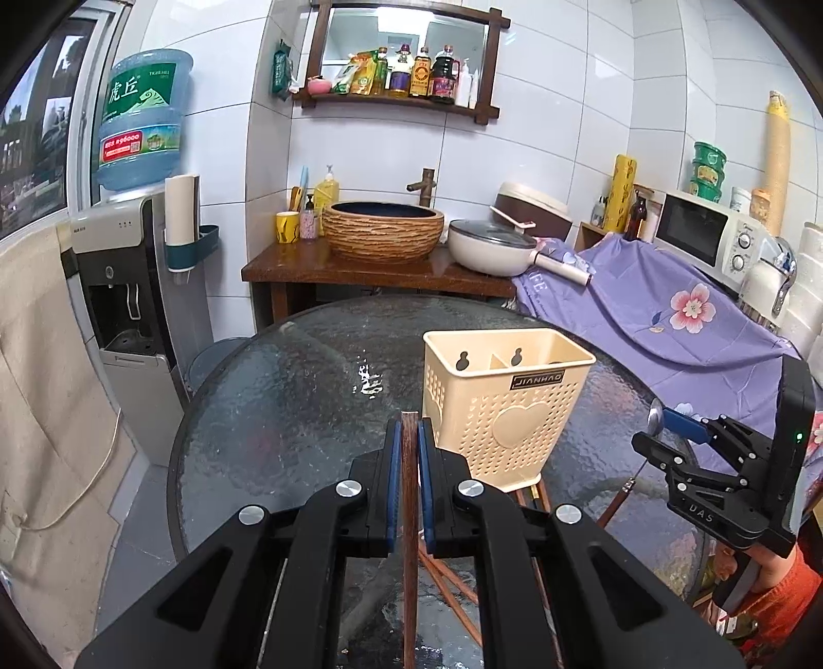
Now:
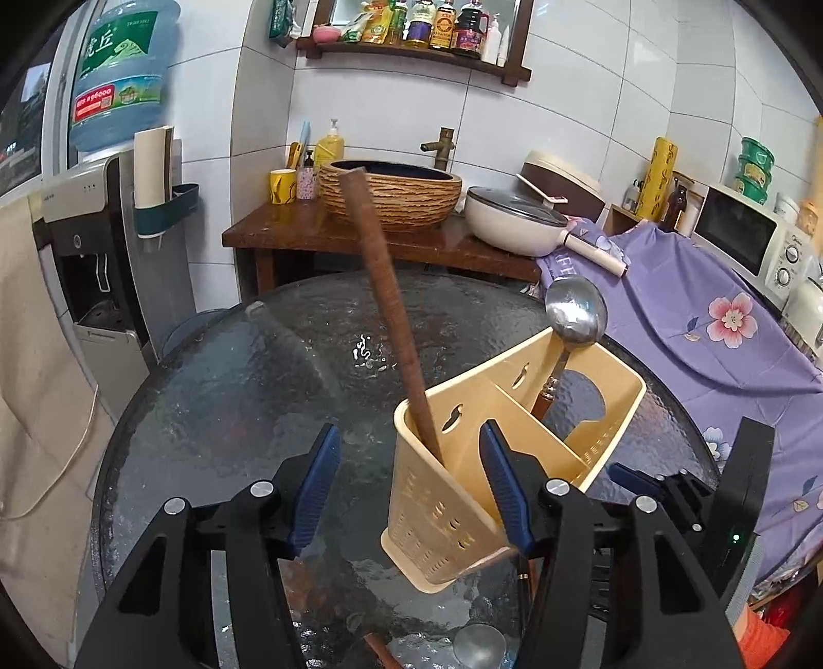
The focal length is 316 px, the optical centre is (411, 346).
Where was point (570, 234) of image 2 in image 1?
[539, 254]
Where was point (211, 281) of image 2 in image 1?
[228, 313]
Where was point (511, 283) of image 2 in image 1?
[491, 300]
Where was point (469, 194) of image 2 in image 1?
[451, 227]
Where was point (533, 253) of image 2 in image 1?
[508, 273]
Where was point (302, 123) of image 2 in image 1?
[301, 169]
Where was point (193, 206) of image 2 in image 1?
[215, 245]
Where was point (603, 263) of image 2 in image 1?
[569, 275]
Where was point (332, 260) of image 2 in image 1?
[333, 292]
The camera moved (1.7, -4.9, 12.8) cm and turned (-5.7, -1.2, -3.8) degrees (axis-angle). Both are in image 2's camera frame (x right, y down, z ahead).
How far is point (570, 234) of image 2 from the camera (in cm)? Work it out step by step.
In image 1: (539, 254)
Lens distortion: too large to triangulate
Depth by eye ≈ 69.3 cm
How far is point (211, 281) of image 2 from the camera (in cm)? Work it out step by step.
In image 1: (228, 313)
Lens distortion: too large to triangulate
Depth by eye ≈ 77.4 cm
